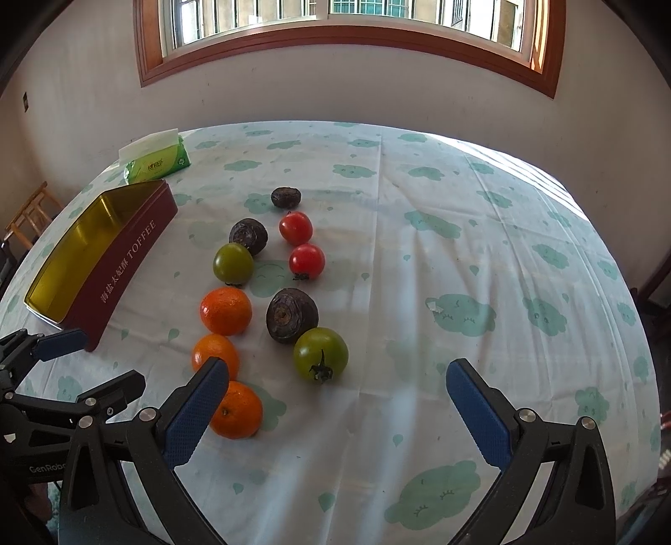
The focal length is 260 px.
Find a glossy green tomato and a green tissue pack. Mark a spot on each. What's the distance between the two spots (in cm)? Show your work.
Glossy green tomato: at (320, 351), depth ≈ 15.2 cm
Green tissue pack: at (157, 156), depth ≈ 35.1 cm
Difference across the image ≈ 42.6 cm
Depth difference = 35.1 - 15.2 = 19.9 cm
Total distance = √(difference across the image² + depth difference²) = √(42.6² + 19.9²) = 47.0 cm
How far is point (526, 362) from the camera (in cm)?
17.6
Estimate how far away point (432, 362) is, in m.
0.181
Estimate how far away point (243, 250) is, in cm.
21.1
